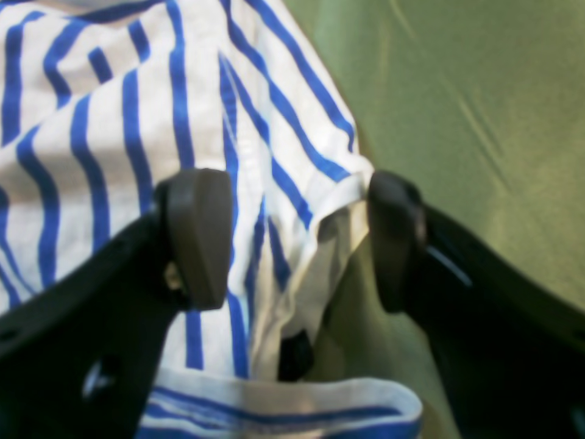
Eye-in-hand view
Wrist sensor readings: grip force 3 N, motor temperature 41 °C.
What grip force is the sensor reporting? The grip force is 3 N.
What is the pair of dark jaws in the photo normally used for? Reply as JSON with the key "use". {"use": "gripping and holding objects"}
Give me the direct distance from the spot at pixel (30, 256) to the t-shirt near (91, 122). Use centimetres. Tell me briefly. About 6 cm.
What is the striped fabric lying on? A green surface
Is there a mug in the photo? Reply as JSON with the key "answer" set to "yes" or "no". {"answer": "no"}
